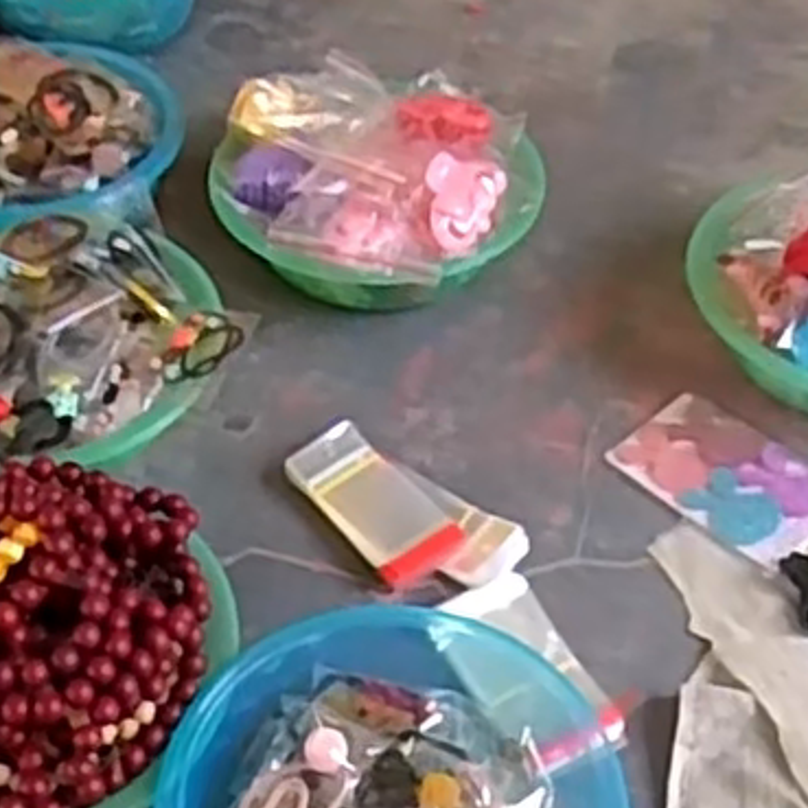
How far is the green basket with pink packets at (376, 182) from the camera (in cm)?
100.5
